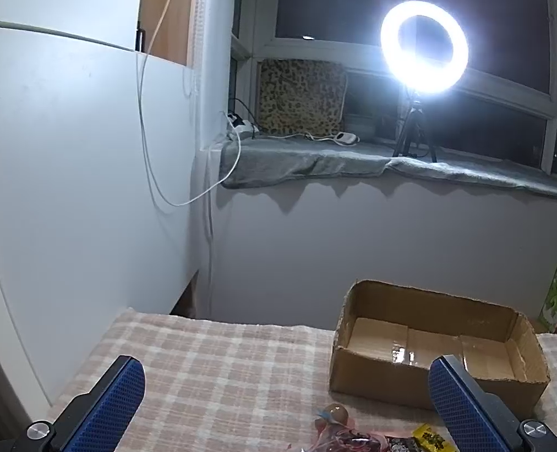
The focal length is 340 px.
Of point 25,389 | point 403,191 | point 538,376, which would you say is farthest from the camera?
point 403,191

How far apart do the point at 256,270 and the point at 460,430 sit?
32.78 inches

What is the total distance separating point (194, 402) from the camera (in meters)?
0.314

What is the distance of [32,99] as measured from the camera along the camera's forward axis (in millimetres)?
254

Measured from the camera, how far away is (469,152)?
4.796 feet

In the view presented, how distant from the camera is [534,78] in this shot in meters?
1.294

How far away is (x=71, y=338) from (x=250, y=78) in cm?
132.7

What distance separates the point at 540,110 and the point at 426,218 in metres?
1.290

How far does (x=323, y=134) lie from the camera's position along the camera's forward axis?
138.2 centimetres

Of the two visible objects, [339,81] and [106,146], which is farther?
[339,81]

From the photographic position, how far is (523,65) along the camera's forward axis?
1.283m

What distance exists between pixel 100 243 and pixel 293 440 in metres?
0.346

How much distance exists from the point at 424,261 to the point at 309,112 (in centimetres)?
85.0

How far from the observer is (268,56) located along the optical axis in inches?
54.30

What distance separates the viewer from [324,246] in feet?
2.814

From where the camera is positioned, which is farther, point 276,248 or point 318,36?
point 318,36

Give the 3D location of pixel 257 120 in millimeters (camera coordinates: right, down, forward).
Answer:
(-92, -457, 1415)

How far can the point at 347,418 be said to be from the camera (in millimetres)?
281

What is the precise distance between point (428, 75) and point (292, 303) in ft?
2.441

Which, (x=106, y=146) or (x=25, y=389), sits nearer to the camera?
(x=25, y=389)

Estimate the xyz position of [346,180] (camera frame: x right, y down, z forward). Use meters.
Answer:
(0.164, -0.111, 0.805)

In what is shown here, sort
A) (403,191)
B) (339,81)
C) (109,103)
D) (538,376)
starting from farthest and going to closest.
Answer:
(339,81), (403,191), (109,103), (538,376)

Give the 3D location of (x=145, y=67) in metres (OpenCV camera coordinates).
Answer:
(-0.220, -0.268, 0.490)
